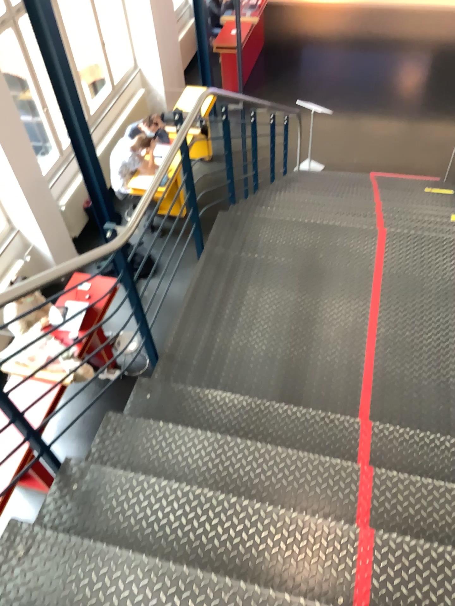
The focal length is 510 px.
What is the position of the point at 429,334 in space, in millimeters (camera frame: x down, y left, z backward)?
(205, -1116, -2793)

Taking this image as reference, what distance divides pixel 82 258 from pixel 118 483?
0.84 meters

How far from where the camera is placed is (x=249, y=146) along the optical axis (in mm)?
4297

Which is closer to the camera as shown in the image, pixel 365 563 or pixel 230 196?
pixel 365 563

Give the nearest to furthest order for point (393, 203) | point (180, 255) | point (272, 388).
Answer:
1. point (272, 388)
2. point (180, 255)
3. point (393, 203)

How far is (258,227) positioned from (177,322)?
957mm

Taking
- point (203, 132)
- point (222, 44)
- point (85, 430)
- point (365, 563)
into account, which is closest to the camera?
point (365, 563)

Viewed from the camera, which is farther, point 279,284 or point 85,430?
point 279,284

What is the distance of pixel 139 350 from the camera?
2615 millimetres

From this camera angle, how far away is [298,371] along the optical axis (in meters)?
2.71

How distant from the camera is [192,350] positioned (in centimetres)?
284

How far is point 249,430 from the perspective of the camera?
90.8 inches

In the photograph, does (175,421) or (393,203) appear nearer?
(175,421)

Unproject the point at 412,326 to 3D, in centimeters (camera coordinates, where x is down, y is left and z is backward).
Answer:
(17, -105, -285)

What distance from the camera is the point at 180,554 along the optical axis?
167 cm

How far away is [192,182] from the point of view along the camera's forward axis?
320 cm

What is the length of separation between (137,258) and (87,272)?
1.19ft

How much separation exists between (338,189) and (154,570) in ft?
11.7

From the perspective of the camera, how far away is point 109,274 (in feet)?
7.50

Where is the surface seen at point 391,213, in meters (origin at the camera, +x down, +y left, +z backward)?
(-0.66, -1.30, -4.02)

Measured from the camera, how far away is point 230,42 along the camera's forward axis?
155 inches

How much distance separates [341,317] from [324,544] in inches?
58.3

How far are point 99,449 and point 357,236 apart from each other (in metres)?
2.20
